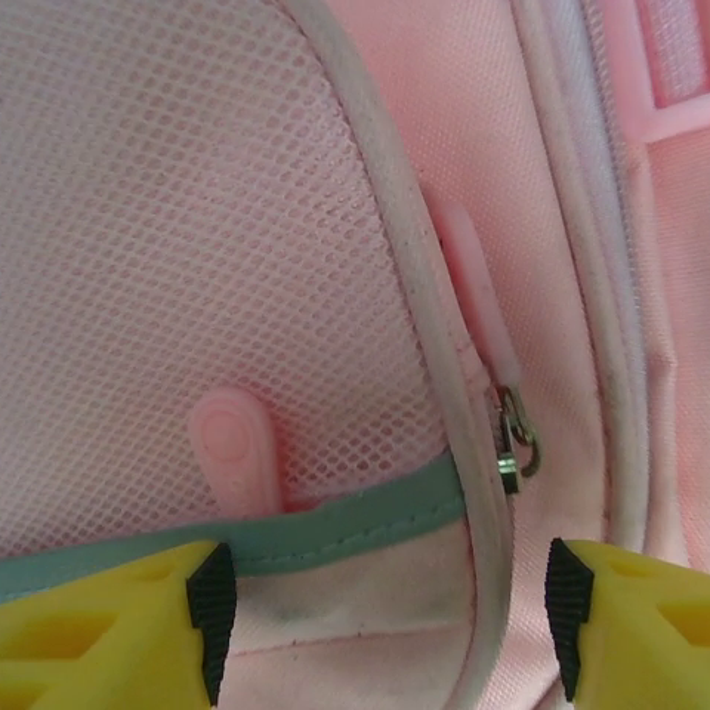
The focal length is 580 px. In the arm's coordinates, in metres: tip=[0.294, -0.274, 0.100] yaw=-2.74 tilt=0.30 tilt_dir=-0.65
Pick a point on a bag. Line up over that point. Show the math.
Bag: pixel (197, 318)
Going straight down, the gripper lands at: (390, 570)
Offset right in the picture ≈ -0.028 m
Offset up in the picture ≈ 0.041 m
Picture right, in the arm's axes = (cos(yaw), sin(yaw)) = (cos(-2.74), sin(-2.74)) = (-0.920, -0.391)
Picture up, in the arm's axes = (-sin(yaw), cos(yaw)) = (0.391, -0.920)
Move = offset right × picture right + offset up × picture up = -0.028 × (-0.920, -0.391) + 0.041 × (0.391, -0.920) = (0.042, -0.027) m
Target = tip + move = (0.294, -0.274) + (0.042, -0.027) = (0.336, -0.301) m
Length of the move = √(0.042² + (-0.027)²) = 0.050 m
Already lined up (within 0.02 m)? 0.050 ≥ 0.02, so no
